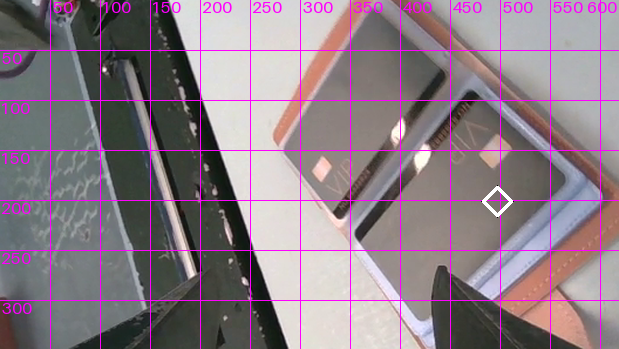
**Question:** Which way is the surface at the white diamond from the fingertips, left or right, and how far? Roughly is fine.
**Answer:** Right by 7cm

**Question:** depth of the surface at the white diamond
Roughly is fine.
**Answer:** ~20cm

